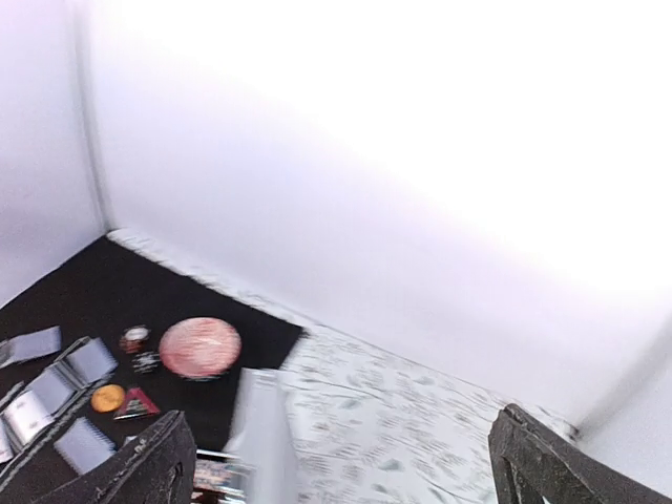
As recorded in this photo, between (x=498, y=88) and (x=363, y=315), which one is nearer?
(x=498, y=88)

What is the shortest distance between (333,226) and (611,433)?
571 mm

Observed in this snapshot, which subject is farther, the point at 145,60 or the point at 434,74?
the point at 145,60

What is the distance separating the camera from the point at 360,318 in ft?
1.98

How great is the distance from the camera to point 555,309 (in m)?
0.43

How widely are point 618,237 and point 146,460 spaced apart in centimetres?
49.1

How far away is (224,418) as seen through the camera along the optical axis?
46.7cm

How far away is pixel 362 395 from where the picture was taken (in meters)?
0.53

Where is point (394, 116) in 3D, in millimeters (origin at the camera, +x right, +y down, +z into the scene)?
(69, -166, 418)

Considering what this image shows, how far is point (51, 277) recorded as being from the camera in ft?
2.10

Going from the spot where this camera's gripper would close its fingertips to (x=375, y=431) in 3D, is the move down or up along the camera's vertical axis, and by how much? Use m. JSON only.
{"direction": "down", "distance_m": 0.213}

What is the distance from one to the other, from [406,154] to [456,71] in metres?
0.12

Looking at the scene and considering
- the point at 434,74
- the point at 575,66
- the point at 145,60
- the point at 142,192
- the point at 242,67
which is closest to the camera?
the point at 575,66

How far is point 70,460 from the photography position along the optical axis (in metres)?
0.35

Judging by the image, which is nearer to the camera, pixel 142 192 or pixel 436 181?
pixel 436 181

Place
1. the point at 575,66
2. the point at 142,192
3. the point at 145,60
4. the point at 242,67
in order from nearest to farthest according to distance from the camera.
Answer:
the point at 575,66
the point at 242,67
the point at 145,60
the point at 142,192

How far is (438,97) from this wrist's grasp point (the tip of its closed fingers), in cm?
38.8

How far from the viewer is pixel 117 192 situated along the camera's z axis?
76.8 centimetres

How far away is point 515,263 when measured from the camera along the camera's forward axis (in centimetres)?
43.5

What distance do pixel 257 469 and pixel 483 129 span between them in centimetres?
40.3

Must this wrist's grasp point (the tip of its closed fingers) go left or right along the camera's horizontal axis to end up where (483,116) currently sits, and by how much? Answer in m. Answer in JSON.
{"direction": "right", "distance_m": 0.166}

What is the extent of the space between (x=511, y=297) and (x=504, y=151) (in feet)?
0.67

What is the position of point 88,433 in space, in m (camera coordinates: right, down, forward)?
(-0.368, 0.270, 0.392)

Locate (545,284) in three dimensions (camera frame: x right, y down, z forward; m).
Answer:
(0.279, 0.045, 0.426)

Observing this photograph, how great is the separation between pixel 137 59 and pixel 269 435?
0.68 m

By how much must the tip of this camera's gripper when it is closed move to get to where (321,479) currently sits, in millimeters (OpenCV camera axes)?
(-23, 252, 317)

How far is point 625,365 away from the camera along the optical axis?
0.41m
